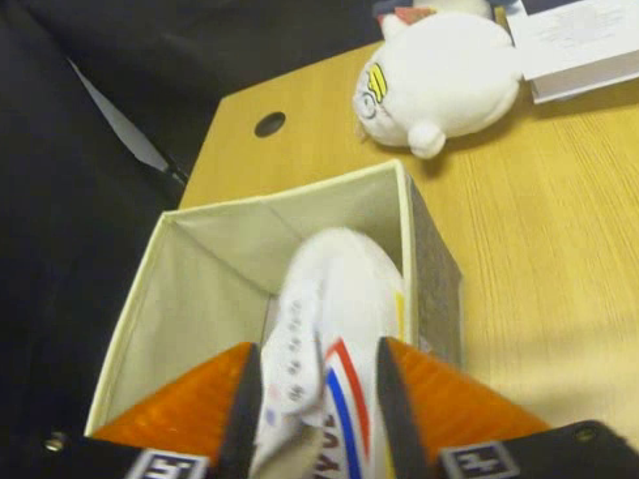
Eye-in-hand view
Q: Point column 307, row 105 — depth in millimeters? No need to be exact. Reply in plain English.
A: Point column 307, row 105 sits about 641 mm away.
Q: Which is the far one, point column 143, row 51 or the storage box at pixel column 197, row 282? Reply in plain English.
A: Point column 143, row 51 sits farther back.
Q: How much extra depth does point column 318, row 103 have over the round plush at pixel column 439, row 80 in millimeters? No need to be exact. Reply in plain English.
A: Close to 253 mm.
